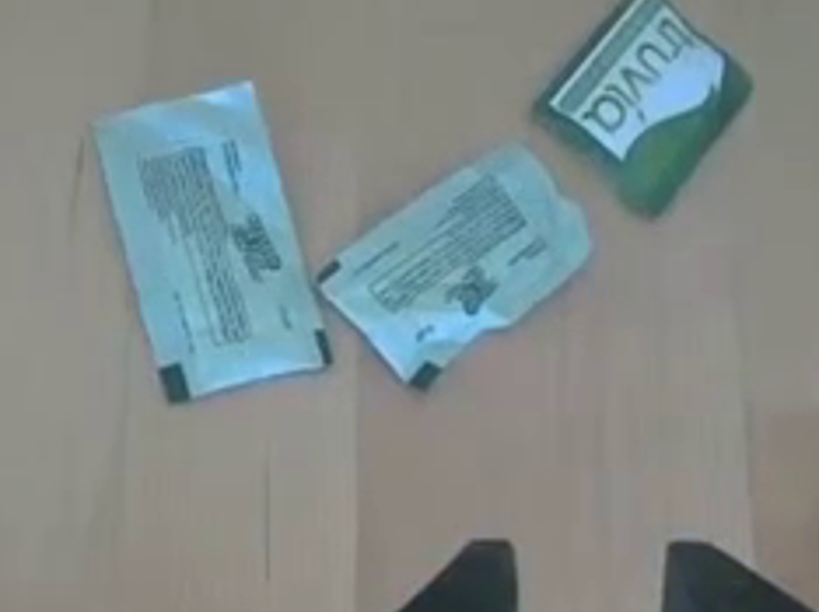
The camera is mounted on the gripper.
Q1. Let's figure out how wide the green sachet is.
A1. 4 centimeters, roughly.

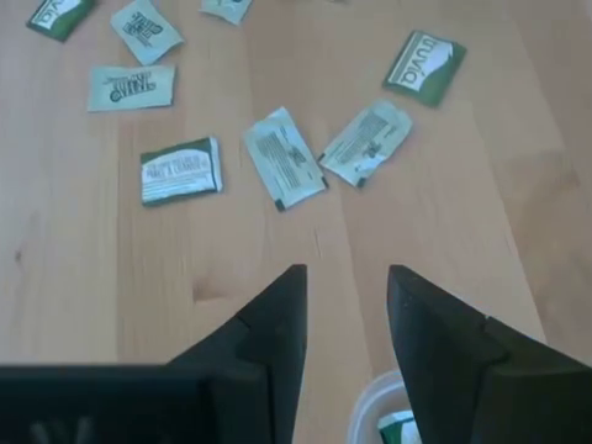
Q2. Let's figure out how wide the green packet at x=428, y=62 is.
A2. 4 centimeters, roughly.

